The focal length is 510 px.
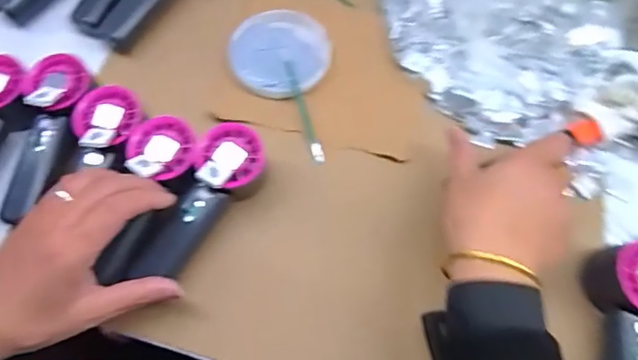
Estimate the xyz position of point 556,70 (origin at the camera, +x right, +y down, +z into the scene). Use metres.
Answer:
(0.235, -0.110, 0.503)

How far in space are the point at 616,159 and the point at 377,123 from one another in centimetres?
22.9

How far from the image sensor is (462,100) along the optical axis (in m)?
0.492

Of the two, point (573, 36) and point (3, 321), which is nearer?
point (3, 321)

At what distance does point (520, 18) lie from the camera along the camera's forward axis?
542mm

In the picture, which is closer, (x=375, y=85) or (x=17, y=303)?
(x=17, y=303)

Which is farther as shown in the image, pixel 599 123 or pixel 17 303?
pixel 599 123

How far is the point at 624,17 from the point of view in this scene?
51.1 cm

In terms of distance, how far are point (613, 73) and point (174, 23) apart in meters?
0.468

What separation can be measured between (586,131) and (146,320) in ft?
1.384

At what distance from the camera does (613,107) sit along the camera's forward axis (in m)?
0.479

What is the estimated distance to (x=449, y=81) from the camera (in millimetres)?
500

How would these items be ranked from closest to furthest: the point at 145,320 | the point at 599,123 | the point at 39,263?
the point at 39,263 < the point at 145,320 < the point at 599,123

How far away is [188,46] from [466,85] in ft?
1.019

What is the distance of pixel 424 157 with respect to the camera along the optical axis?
0.483 m

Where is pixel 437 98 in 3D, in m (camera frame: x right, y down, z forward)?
(0.117, -0.082, 0.505)

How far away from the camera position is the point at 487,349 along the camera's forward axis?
0.319 m

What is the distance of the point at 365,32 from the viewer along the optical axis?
0.547m

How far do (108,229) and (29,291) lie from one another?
64mm

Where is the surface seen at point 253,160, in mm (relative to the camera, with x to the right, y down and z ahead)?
(-56, -18, 440)

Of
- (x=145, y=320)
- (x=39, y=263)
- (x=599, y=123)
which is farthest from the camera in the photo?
(x=599, y=123)

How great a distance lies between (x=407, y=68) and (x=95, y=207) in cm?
31.9

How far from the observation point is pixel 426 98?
0.512 m
